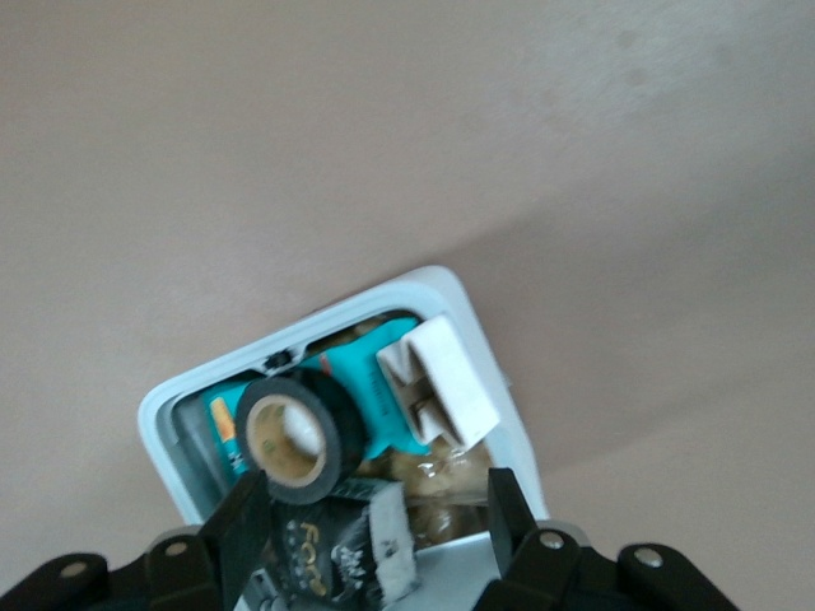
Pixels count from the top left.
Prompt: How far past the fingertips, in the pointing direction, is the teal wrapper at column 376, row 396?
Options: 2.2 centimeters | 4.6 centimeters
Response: 4.6 centimeters

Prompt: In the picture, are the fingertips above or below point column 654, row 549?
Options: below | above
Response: above

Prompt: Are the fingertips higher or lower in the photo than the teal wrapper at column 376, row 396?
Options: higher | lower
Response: lower

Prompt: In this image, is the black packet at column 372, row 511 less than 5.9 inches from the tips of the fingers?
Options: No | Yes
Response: Yes

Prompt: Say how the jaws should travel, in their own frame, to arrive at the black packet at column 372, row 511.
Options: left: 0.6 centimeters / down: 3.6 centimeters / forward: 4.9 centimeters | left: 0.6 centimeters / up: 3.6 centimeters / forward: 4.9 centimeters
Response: left: 0.6 centimeters / down: 3.6 centimeters / forward: 4.9 centimeters

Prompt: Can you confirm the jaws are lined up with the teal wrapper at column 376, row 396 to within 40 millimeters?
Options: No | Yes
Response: Yes

